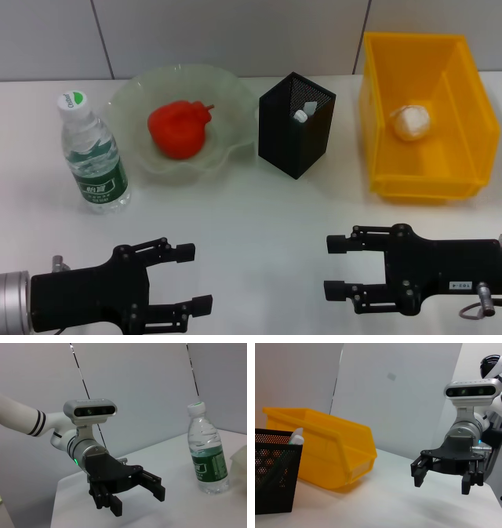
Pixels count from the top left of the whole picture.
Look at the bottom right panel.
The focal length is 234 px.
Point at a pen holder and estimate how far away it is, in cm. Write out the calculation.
Pixel: (272, 478)
Opposite edges: (279, 430), (279, 513)
Size in the image = 513 - 430 = 83 px
Physical size ≈ 13.1 cm
Distance from the camera = focal length * physical size / size in the image = 234 * 13.1 / 83 = 36.9 cm
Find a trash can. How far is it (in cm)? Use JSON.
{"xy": [332, 455], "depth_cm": 43.5}
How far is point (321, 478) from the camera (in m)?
0.457
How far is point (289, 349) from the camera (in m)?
0.583
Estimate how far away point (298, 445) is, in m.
0.339
